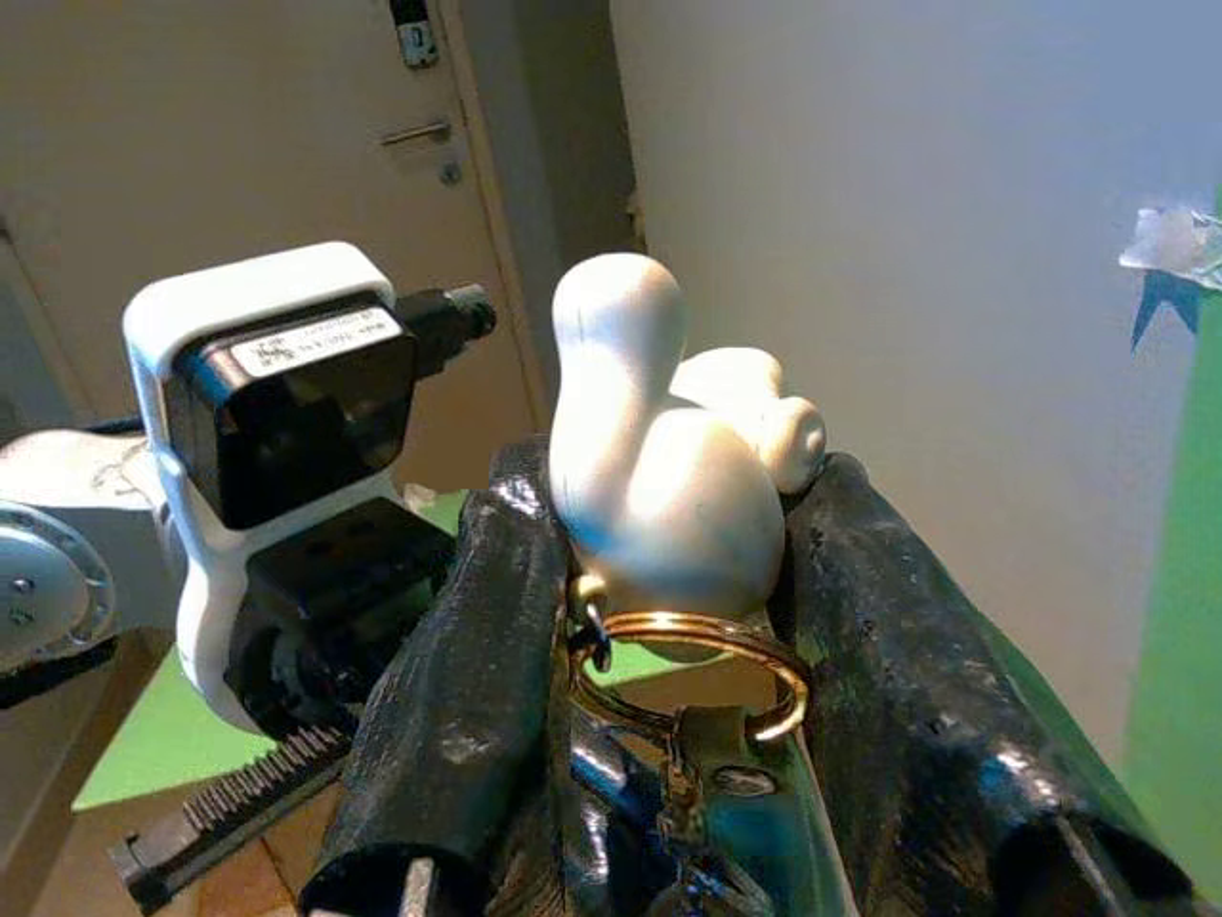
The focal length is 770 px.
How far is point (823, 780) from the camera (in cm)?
7.1
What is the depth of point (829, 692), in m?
0.070
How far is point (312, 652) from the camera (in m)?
0.152
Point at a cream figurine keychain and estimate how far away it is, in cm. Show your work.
Pixel: (676, 449)
Endpoints: (553, 492), (778, 498)
Span in pixels = sqrt((778 - 553)^2 + (498 - 492)^2) = 225 px
Actual span: about 2.3 cm
Depth = focal length * actual span / span in pixels = 770 * 2.3 / 225 = 7.9 cm
